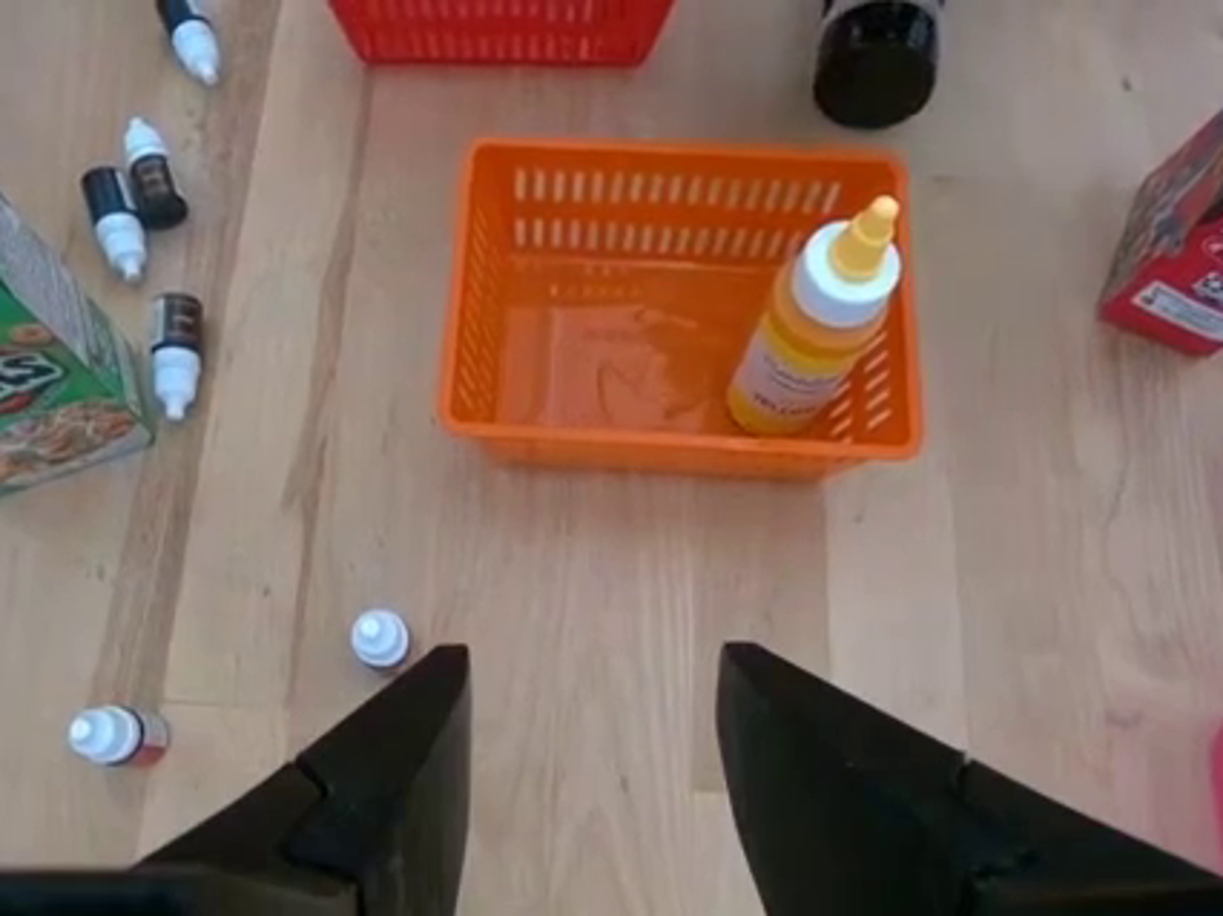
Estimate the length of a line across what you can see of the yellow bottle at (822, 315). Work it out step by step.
True size ≈ 3.3 cm
Opposite edges: (772, 290), (872, 340)
Size in the image = √((872 - 772)² + (340 - 290)²) = 112 px
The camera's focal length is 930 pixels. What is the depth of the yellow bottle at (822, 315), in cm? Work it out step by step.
Depth = focal length × true size / size in the image = 930 × 3.3 / 112 = 27.4 cm
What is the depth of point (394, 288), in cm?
37.4
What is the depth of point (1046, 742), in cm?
31.6
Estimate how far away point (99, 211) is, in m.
0.37
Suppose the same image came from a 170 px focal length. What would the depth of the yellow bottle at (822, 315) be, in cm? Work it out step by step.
Depth = focal length × true size / size in the image = 170 × 3.3 / 112 = 5.0 cm
